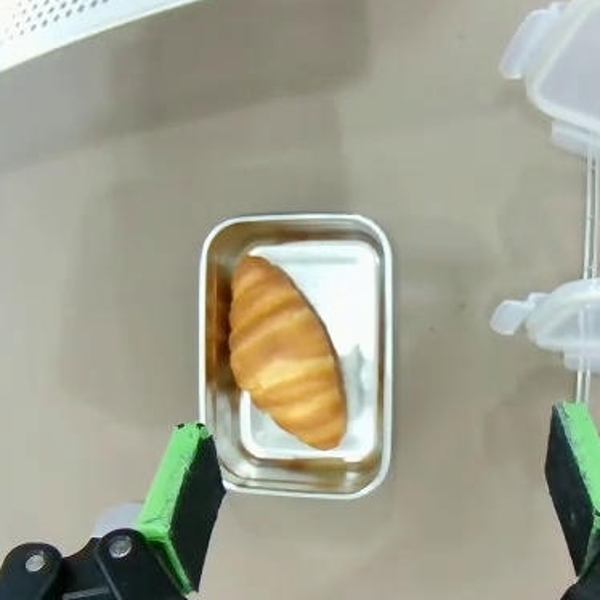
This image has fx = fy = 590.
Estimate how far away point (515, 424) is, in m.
0.412
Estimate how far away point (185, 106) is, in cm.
44.0
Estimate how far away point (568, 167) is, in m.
0.411
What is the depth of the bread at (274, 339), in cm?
41.2
